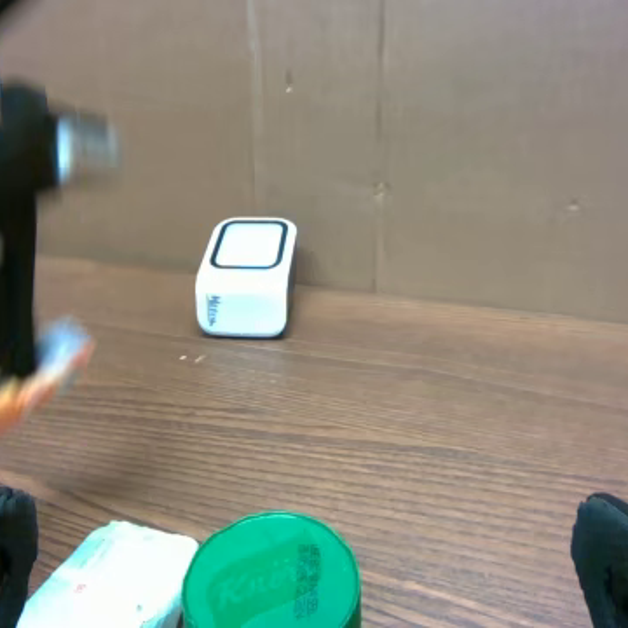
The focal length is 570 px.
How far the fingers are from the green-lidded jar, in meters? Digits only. 0.128
